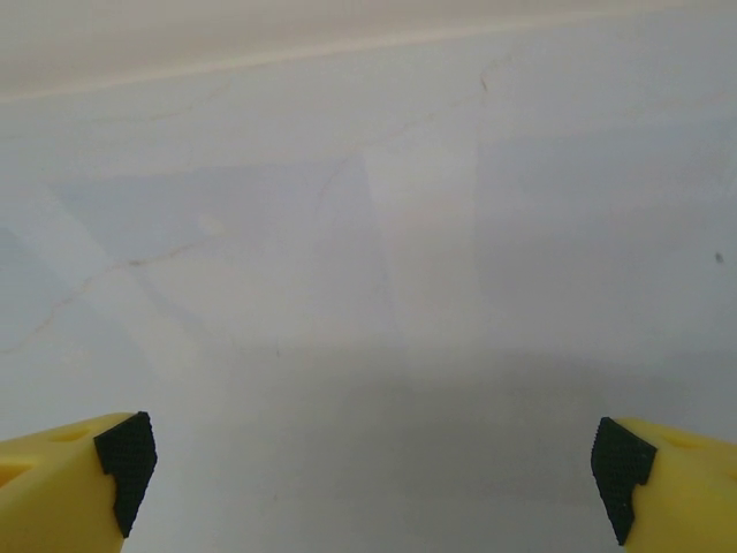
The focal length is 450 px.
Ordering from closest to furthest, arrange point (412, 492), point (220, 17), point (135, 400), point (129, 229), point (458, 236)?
point (412, 492), point (135, 400), point (458, 236), point (129, 229), point (220, 17)

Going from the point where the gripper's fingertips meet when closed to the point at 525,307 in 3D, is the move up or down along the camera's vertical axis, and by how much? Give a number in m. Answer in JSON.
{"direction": "up", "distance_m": 0.021}

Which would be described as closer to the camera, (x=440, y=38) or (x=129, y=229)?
(x=129, y=229)

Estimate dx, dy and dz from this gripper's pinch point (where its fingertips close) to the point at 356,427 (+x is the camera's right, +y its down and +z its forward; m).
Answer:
(-0.005, 0.024, 0.078)

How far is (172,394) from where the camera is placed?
0.196 metres

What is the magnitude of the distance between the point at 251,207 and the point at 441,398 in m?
0.162

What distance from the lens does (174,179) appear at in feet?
0.997

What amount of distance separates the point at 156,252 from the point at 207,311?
0.208 ft

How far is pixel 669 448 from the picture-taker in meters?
0.074

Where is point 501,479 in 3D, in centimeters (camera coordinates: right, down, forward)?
(4.5, 6.8, 15.1)

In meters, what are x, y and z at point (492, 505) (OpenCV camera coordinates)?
(0.041, 0.075, 0.147)

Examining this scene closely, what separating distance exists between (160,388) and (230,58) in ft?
1.133

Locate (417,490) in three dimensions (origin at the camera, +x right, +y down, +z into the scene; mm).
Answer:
(18, 73, 154)

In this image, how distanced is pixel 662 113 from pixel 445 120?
12.5 cm

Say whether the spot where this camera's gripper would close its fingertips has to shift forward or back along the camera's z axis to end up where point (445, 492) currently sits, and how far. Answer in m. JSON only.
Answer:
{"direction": "forward", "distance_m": 0.058}

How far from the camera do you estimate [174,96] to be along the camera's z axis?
38.7 cm

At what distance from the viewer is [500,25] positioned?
38.2cm

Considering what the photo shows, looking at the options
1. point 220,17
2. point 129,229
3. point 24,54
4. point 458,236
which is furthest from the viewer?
point 24,54

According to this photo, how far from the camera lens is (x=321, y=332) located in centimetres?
20.3

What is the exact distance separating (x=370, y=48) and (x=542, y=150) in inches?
8.62

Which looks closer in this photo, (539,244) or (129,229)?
(539,244)

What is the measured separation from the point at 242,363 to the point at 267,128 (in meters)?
0.192

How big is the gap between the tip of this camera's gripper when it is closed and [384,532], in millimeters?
73

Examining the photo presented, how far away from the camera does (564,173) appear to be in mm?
241

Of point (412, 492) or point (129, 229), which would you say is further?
point (129, 229)

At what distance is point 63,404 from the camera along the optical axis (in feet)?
0.662

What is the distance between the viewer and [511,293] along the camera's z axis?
0.198m
